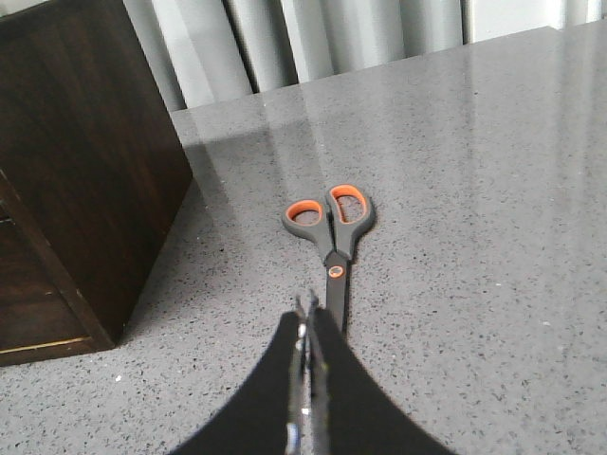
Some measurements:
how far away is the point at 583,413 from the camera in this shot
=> ~21.8 centimeters
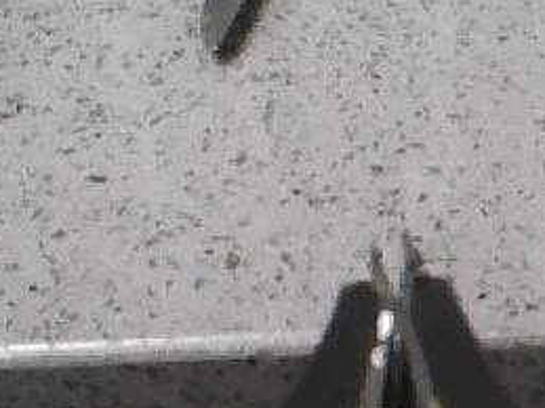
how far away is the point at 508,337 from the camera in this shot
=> ~16.4 centimeters
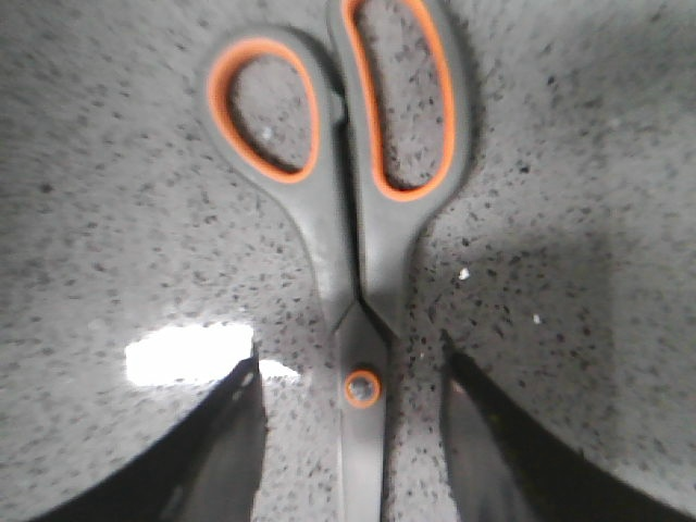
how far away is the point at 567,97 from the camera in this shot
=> ~15.6 centimeters
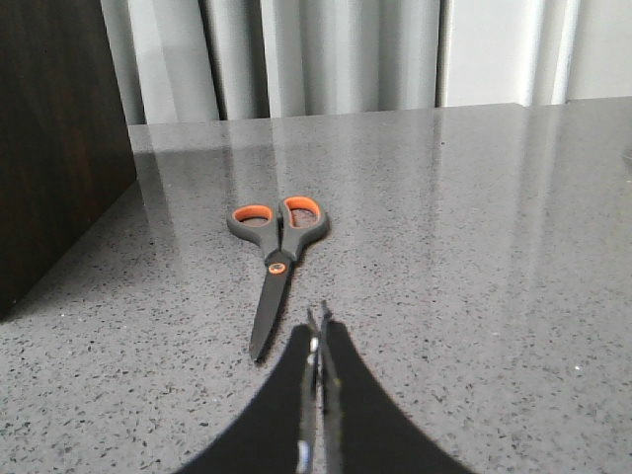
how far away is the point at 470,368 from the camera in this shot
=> ~22.9 centimeters
